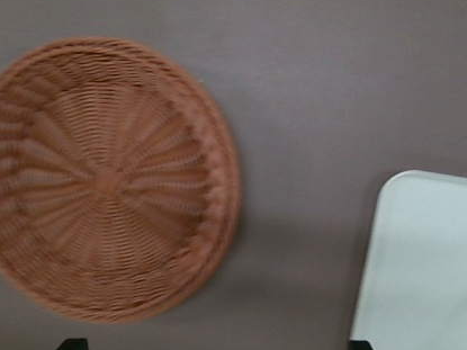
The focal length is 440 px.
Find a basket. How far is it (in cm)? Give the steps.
Location: (99, 165)
Endpoints: (100, 38), (100, 321)
Size in pixels = 321 - 38 = 283 px
Actual size ≈ 28.8 cm
Distance = focal length * actual size / size in pixels = 440 * 28.8 / 283 = 44.8 cm
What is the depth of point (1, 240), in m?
0.47
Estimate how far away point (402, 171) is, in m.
0.48
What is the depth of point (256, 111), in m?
0.48
